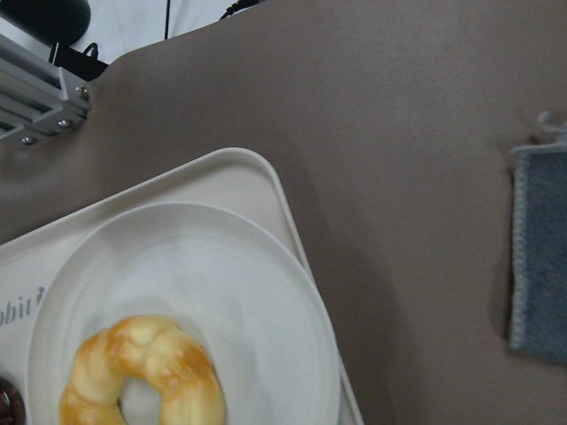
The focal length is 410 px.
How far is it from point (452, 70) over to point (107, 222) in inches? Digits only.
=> 9.2
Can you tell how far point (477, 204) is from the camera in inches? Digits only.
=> 9.1
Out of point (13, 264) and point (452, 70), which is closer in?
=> point (452, 70)
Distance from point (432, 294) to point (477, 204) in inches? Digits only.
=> 2.2
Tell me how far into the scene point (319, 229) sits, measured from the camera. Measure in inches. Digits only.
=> 9.9
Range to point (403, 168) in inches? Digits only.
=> 9.6
